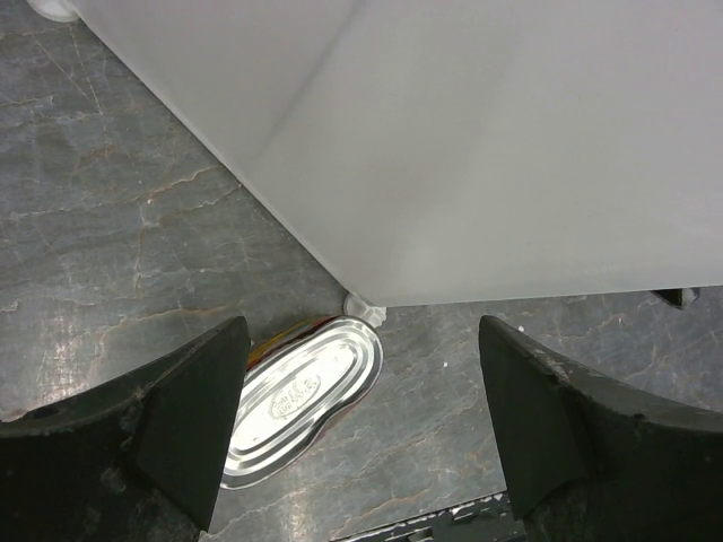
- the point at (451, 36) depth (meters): 0.13
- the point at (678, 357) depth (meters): 0.56
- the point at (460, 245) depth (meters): 0.21
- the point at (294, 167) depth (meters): 0.25
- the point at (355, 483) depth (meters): 0.35
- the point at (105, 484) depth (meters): 0.07
